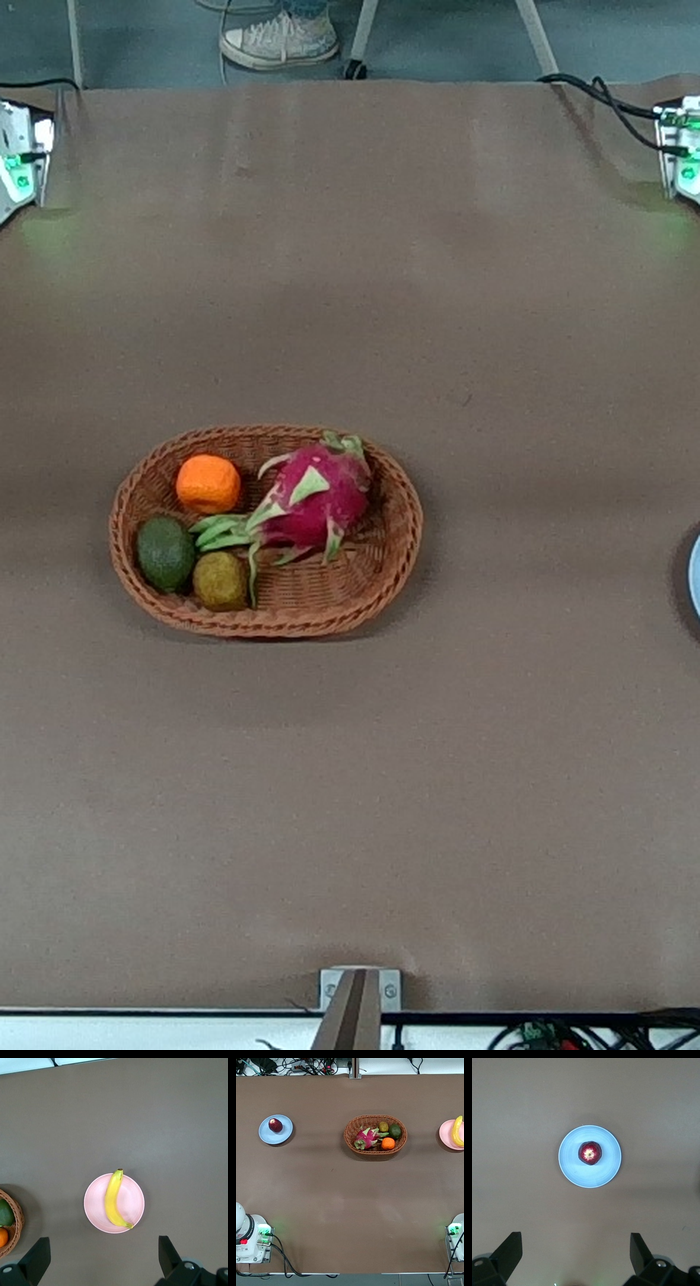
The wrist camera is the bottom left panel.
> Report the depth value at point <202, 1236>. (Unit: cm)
The camera is 60.0 centimeters from point <202, 1236>.
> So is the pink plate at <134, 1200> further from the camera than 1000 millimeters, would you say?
No
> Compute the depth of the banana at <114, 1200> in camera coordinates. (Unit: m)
Depth: 0.583 meters.
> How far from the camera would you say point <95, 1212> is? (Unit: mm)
Close to 612 millimeters.
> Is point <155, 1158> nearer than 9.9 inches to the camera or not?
No
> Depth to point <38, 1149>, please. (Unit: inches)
Maybe 25.1 inches.
